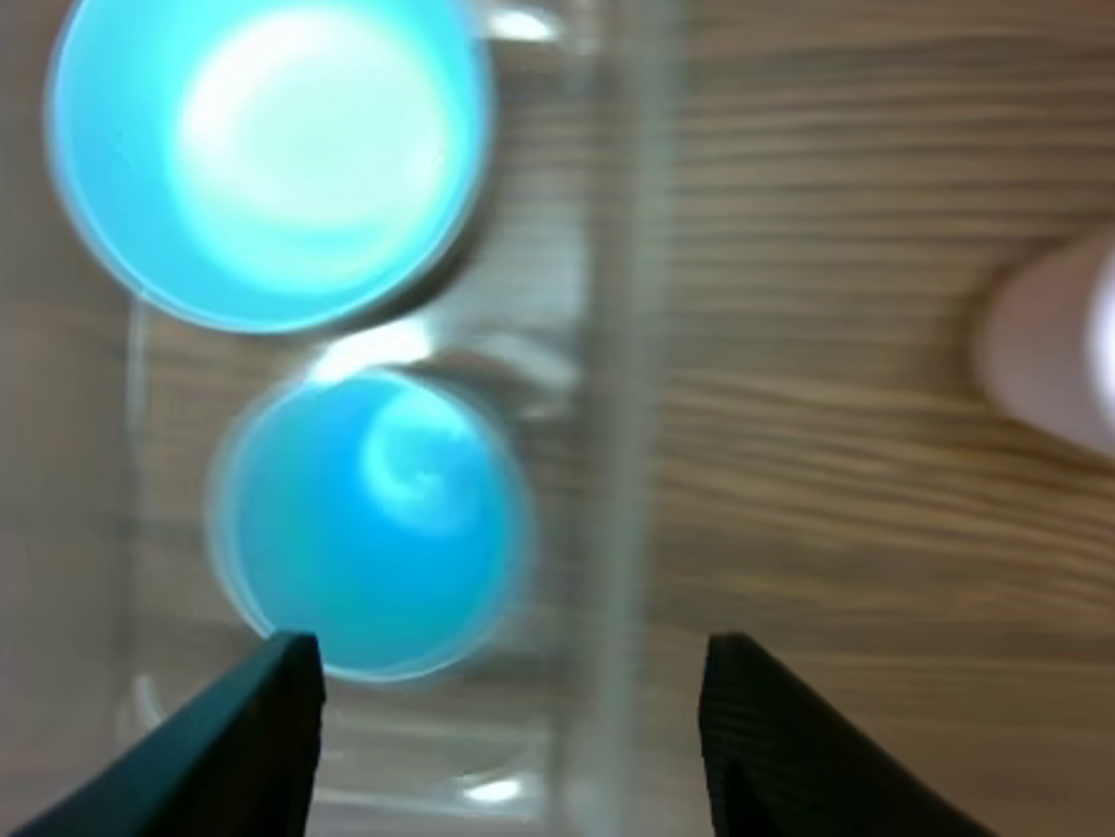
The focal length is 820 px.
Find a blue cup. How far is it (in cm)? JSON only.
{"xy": [271, 76], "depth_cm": 26.3}
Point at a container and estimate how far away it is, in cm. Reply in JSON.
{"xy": [48, 622], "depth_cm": 29.8}
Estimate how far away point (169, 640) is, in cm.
29.4
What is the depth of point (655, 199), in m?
0.275
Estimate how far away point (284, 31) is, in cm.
25.9
